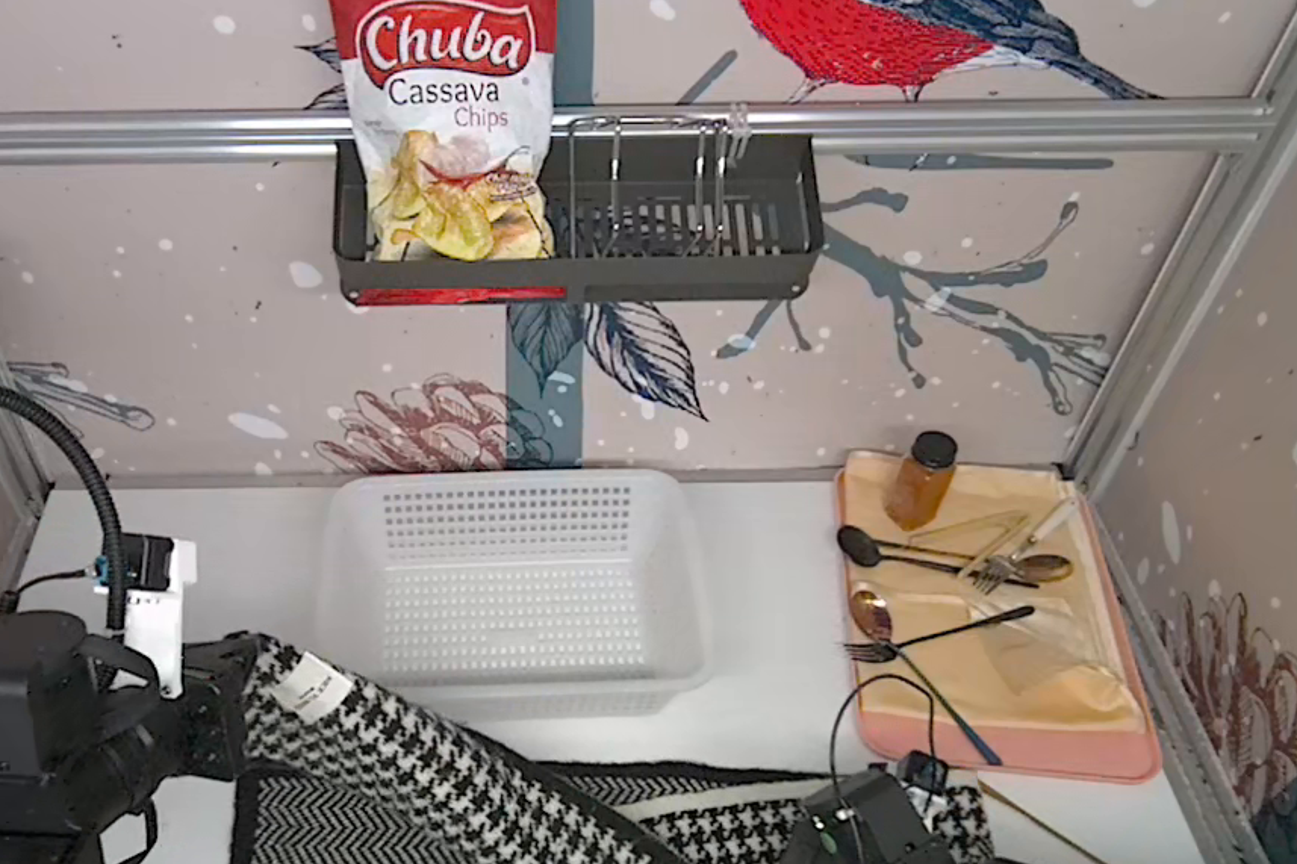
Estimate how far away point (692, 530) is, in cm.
105.6
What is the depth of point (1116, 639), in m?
1.077
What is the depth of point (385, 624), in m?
1.109
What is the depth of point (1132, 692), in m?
1.026
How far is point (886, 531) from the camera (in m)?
1.172
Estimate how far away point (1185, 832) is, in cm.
95.7
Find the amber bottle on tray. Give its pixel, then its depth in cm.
(917, 489), 114.6 cm
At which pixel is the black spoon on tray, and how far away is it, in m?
(855, 545), 1.150 m
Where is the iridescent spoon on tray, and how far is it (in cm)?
(1034, 563), 113.1 cm
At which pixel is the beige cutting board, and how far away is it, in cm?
(1002, 604), 111.1 cm
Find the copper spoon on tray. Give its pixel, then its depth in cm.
(867, 610), 108.1 cm
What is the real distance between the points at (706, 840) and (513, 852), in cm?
19.8
